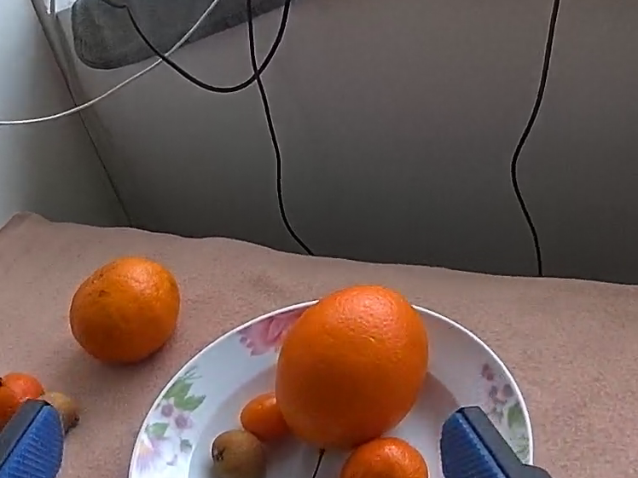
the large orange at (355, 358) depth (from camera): 20.4 cm
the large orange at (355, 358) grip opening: 6.4 cm
